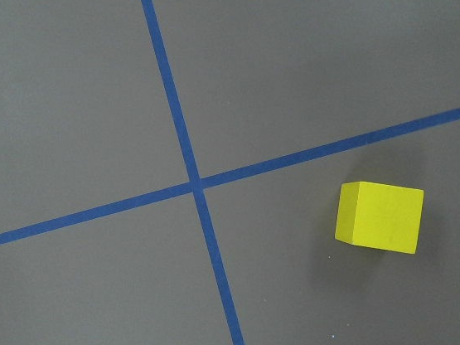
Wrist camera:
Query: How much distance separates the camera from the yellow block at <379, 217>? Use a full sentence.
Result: In camera coordinates, the yellow block at <379, 217> has a depth of 0.300 meters.
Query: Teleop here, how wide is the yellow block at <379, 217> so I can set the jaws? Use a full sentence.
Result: The true width of the yellow block at <379, 217> is 0.067 meters.
